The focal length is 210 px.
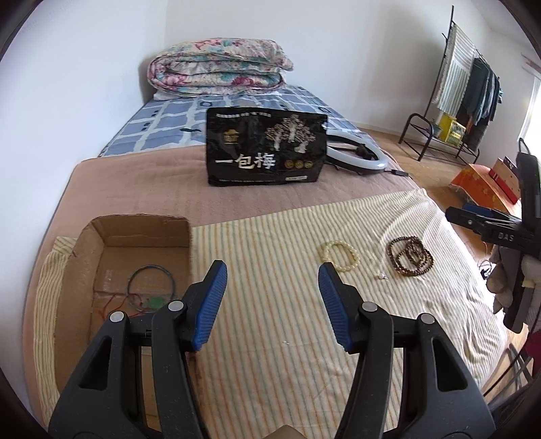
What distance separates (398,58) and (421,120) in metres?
0.693

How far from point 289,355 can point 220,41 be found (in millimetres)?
1178

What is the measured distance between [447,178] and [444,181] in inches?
6.18

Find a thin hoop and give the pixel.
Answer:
(152, 282)

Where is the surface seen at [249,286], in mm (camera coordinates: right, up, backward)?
(-29, -97, -263)

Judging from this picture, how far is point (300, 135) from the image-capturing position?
0.386m

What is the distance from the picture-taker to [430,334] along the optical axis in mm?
51

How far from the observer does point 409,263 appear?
1.034 ft

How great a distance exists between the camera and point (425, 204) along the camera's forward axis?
0.449 m

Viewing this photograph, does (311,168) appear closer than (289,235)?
No

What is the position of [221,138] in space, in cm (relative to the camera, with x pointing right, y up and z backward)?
(-8.8, 13.2, -34.8)

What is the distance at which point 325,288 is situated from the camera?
10.1 cm

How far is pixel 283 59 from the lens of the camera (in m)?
0.844

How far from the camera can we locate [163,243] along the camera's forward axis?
0.270 meters

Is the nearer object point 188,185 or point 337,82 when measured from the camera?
point 188,185

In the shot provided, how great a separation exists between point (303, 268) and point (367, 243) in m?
0.133

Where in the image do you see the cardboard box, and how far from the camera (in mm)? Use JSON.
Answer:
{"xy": [135, 257], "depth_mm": 253}

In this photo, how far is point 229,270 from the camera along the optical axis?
0.277m

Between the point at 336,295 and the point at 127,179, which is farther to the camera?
the point at 127,179
